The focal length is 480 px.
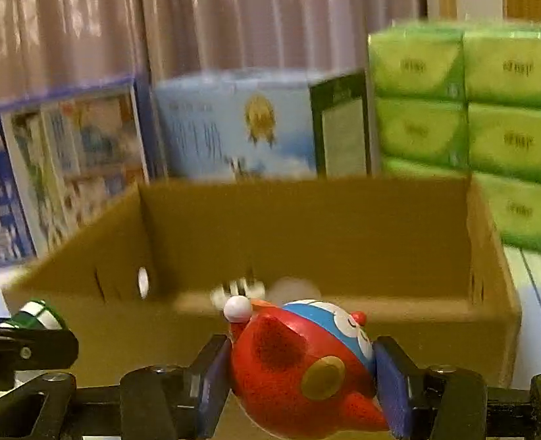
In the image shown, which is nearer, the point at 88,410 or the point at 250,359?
the point at 88,410

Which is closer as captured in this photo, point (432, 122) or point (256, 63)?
point (432, 122)

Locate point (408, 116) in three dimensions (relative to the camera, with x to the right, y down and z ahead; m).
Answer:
(0.165, -0.125, 0.569)

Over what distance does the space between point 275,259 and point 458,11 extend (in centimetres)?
72.0

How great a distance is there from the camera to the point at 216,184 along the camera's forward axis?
1.524ft

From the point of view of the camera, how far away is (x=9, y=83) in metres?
1.642

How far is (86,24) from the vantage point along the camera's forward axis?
151.7 cm

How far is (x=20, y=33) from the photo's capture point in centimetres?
155.8

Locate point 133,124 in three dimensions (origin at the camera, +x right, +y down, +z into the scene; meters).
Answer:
(-0.168, -0.116, 0.579)

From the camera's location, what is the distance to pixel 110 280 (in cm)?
43.7

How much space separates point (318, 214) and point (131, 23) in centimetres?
130.7

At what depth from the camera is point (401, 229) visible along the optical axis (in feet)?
1.421

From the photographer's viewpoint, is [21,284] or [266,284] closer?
[21,284]

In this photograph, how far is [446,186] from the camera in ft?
1.326

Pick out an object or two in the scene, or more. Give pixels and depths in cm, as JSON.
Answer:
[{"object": "toy", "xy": [304, 380], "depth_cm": 11.4}]

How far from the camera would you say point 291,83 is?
1.683 ft

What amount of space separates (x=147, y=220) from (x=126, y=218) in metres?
0.041

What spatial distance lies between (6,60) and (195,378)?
6.275 feet
